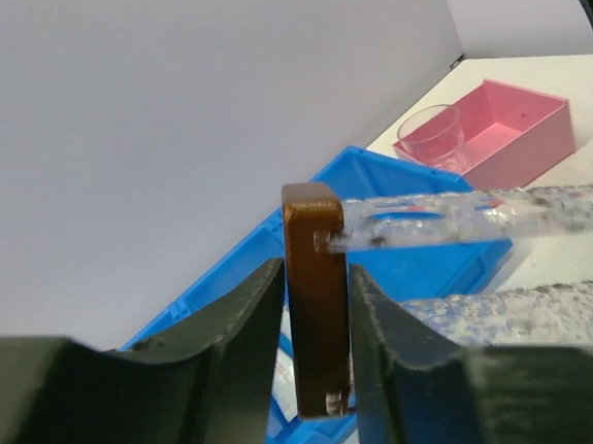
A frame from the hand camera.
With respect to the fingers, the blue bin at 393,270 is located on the right.
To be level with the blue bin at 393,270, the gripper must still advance 19.4 centimeters.
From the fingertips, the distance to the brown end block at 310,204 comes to 3.2 centimeters.
